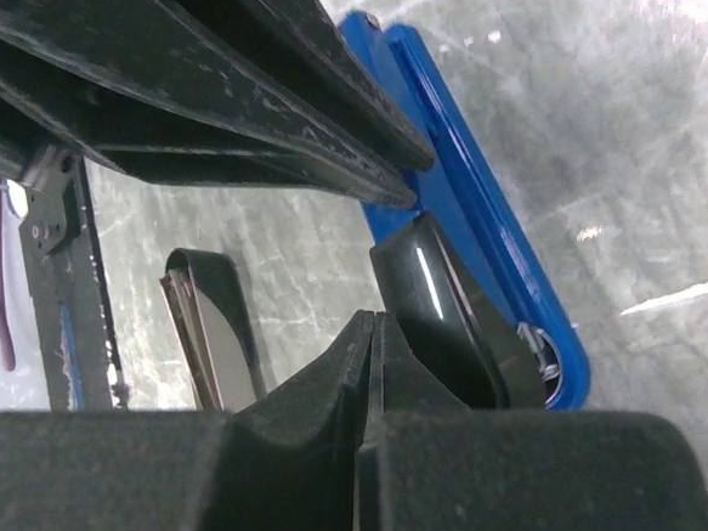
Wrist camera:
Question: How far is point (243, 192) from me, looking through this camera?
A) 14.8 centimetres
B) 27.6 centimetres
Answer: B) 27.6 centimetres

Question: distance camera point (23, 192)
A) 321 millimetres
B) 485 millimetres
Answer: B) 485 millimetres

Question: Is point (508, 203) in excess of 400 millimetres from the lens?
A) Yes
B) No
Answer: B) No

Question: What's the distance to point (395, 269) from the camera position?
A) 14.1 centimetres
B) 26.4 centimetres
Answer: A) 14.1 centimetres

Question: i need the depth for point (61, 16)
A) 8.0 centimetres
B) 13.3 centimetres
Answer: A) 8.0 centimetres

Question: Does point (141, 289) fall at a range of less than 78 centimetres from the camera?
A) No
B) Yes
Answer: B) Yes

